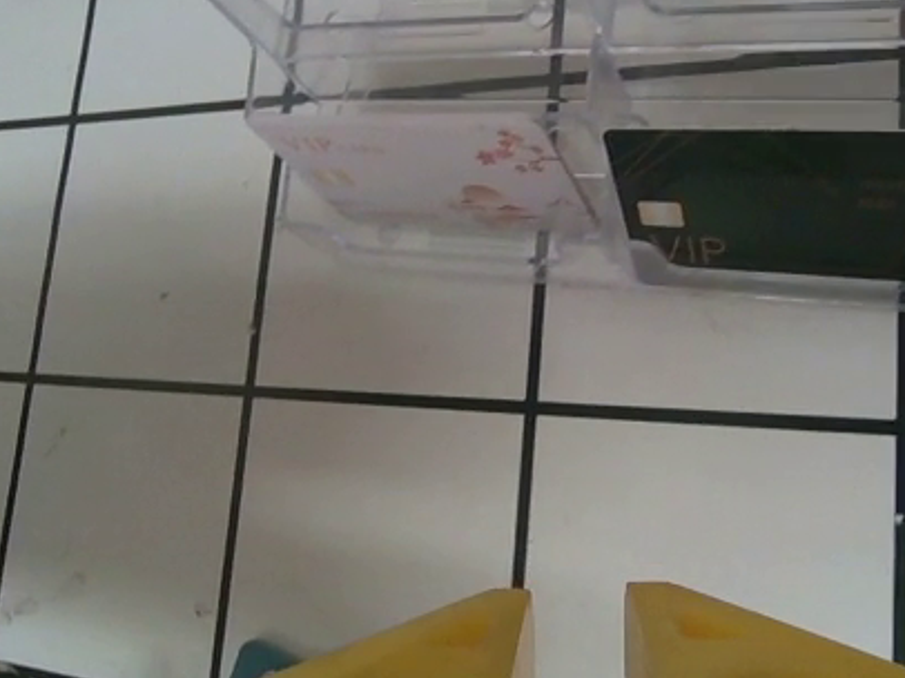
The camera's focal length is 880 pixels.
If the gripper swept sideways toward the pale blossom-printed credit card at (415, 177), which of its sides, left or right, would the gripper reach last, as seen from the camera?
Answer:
left
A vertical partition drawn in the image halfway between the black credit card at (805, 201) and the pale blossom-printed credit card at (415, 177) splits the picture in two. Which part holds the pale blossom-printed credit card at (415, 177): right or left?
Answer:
left
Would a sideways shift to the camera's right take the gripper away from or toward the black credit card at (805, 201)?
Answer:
toward
